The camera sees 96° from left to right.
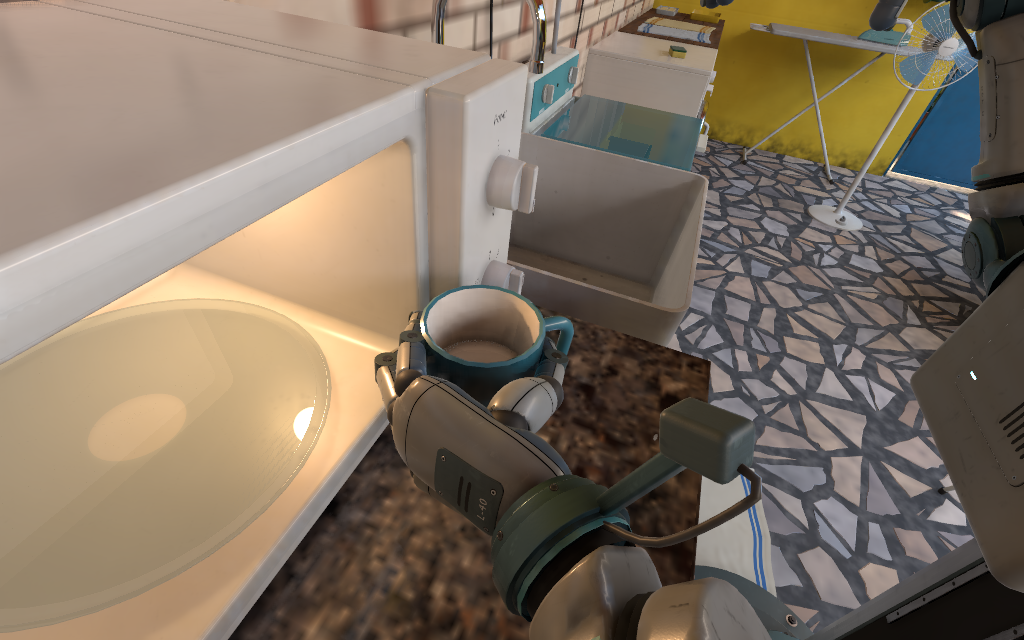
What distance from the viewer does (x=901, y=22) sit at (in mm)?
2950

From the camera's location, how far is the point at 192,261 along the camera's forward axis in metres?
0.466

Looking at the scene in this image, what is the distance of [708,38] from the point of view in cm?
262.3

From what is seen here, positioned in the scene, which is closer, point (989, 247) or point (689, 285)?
point (989, 247)

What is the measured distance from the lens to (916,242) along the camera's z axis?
2.873m

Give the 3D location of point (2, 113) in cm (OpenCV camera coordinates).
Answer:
(-21.0, -8.5, 19.2)

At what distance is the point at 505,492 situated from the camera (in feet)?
0.692

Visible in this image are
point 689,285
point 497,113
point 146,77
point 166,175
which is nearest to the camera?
point 166,175

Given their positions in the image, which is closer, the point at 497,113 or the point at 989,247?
the point at 497,113

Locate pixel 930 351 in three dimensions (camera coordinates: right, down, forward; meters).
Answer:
(1.853, 0.139, 2.061)

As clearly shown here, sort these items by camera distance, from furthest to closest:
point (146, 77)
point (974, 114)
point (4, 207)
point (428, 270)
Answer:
point (974, 114) > point (428, 270) > point (146, 77) > point (4, 207)

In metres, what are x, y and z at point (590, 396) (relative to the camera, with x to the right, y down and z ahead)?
(0.078, 0.076, 0.464)

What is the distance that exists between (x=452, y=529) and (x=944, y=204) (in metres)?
4.525

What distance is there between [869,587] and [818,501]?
0.244 metres

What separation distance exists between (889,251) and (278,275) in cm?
338.7

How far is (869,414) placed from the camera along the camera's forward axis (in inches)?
68.35

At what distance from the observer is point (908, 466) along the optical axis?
5.158ft

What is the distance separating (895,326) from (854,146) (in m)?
2.223

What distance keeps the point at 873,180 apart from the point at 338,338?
177.02 inches

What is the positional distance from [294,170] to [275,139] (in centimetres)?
1.4

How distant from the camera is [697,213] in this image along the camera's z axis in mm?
955

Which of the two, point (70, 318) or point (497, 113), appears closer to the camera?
point (70, 318)

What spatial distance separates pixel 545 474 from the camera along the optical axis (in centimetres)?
20.9
